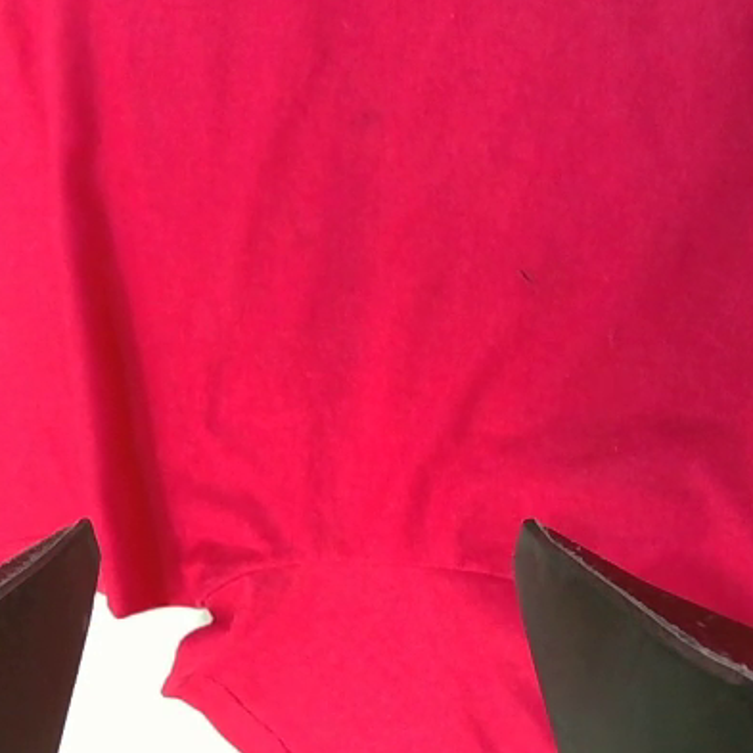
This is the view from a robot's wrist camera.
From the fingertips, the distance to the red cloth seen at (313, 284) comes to 14.7 cm.
